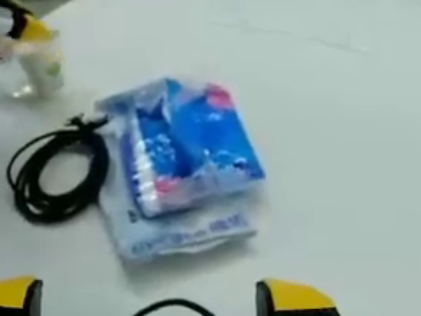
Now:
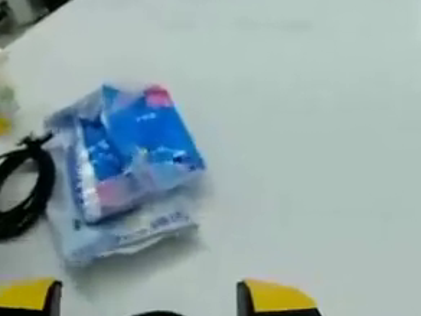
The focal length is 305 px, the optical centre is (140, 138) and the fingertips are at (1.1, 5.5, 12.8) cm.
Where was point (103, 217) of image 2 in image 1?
[161, 213]
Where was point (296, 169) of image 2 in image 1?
[343, 188]
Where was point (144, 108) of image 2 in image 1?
[205, 108]
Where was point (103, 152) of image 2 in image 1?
[162, 146]
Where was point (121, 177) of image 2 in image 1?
[190, 177]
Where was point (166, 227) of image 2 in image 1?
[226, 231]
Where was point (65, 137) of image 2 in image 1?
[119, 124]
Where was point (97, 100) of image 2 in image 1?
[157, 92]
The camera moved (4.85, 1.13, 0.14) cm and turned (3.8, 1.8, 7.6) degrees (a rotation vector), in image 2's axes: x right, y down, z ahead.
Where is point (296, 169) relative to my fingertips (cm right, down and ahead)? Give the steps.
Same point in image 1: (343, 188)
Lens distortion: too large to triangulate
Depth ≈ 23.5 cm
Right of the camera ≈ 13.3 cm
Down from the camera ≈ 2.7 cm
Offset = (right, down, depth) - fingertips = (13.3, 2.7, 23.5) - (1.1, 5.5, 12.8) = (12.2, -2.8, 10.7) cm
Is that point where the fingertips would close? no
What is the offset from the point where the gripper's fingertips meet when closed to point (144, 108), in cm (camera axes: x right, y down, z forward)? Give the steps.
Same point in image 1: (205, 108)
Lens distortion: small
Corrected for the turn = (205, 108) rotated by (-3.8, -1.8, -7.6) degrees = (192, 121)
Disparity in x = 192 - 144 = 48 px
Pixels from centre = 192 - 140 = 52 px
Depth = (focal length * move right - pixels from centre * move ahead) / disparity = (305 * 4.85 - 52 * 0.14) / 48 = (1479.25 - 7.28) / 48 = 1471.97 / 48 = 30.7 cm
Right of the camera = (x - centre x) * depth / focal length = (144 - 140) * 30.7 / 305 = 0.4 cm
Down from the camera = (y - centre y) * depth / focal length = (108 - 138) * 30.7 / 305 = -3.0 cm
Offset = (right, down, depth) - fingertips = (0.4, -3.0, 30.7) - (1.1, 5.5, 12.8) = (-0.7, -8.5, 17.9) cm
Is that point where the fingertips would close? no
